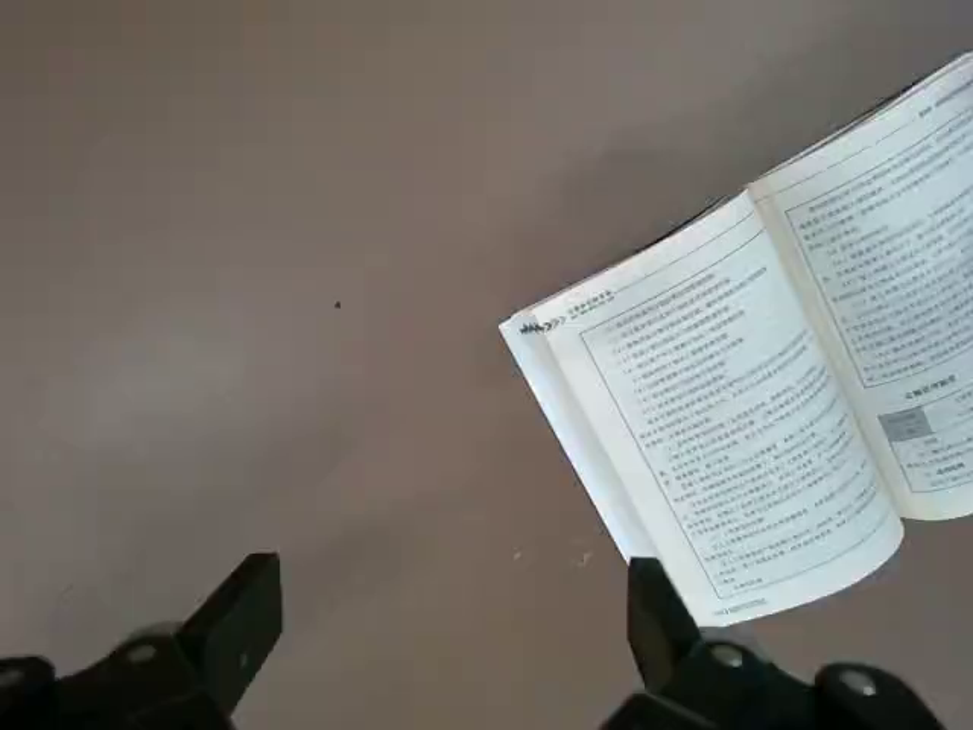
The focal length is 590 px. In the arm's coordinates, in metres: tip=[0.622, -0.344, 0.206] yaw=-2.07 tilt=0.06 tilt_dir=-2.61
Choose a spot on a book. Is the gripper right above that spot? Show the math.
Book: at (762, 411)
Going straight down, the gripper lands at: (463, 402)
Error right in the picture ~ 0.168 m
Error up in the picture ~ -0.001 m
Picture right, in the arm's axes = (cos(yaw), sin(yaw)) = (cos(-2.07), sin(-2.07)) = (-0.479, -0.878)
Picture up, in the arm's axes = (-sin(yaw), cos(yaw)) = (0.878, -0.479)
Move = error right * picture right + error up * picture up = 0.168 * (-0.479, -0.878) + (-0.001) * (0.878, -0.479) = (-0.081, -0.147) m
Goal = tip + move = (0.622, -0.344) + (-0.081, -0.147) = (0.541, -0.491) m
Length of the move = sqrt((-0.081)**2 + (-0.147)**2) = 0.168 m
Lined up (within 0.02 m)? 0.168 >= 0.02, so no
